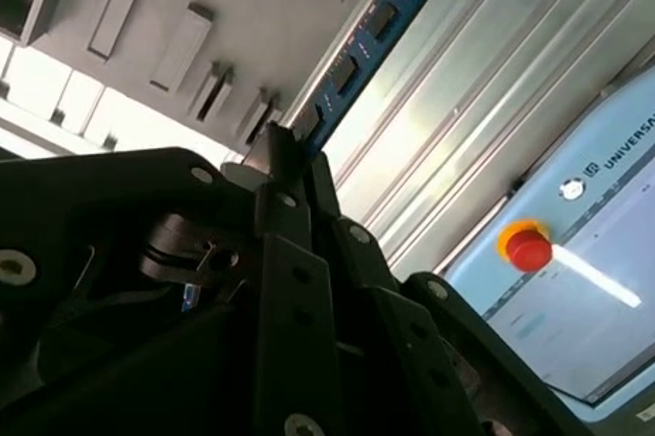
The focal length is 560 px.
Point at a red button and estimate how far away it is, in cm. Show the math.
Location: (528, 251)
Endpoints: (513, 235), (544, 266)
Size in the image = √((544 - 513)² + (266 - 235)²) = 44 px
Actual size ≈ 3.0 cm
Distance = focal length × actual size / size in the image = 560 × 3.0 / 44 = 38.2 cm
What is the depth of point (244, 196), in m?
0.126
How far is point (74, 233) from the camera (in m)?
0.087
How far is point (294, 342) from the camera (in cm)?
8.1
